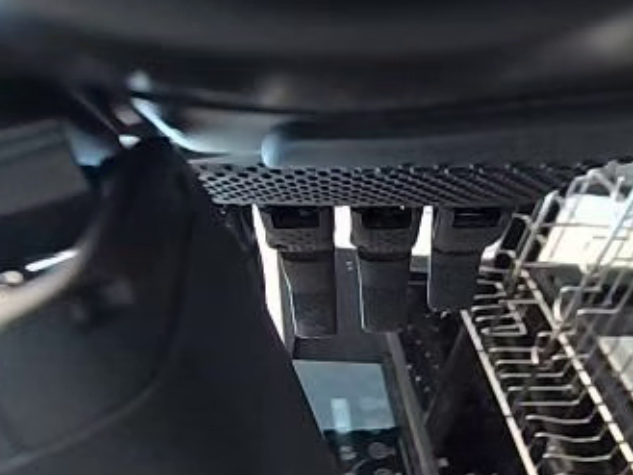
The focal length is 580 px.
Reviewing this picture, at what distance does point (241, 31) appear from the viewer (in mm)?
50

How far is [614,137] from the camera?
0.062 m

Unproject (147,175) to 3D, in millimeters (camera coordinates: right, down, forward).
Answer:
(-16, -6, 58)

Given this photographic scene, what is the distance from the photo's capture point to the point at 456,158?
0.064 m

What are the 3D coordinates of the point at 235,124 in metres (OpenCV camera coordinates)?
(-0.008, -0.011, 0.059)

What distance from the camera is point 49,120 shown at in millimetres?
52

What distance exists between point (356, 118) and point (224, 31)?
1.6cm

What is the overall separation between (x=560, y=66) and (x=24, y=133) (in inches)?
1.87

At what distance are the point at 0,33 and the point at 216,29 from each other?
17 mm

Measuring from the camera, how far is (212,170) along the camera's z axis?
78 millimetres

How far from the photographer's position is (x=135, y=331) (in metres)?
0.053

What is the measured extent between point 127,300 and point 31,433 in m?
0.014

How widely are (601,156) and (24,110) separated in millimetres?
59

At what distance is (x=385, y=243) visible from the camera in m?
0.160

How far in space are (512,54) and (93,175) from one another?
3.9 cm

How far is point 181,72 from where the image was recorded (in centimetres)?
5.2

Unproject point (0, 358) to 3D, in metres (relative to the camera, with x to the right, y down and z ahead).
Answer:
(-0.025, 0.010, 0.050)

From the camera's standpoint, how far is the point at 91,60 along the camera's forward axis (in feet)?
0.169
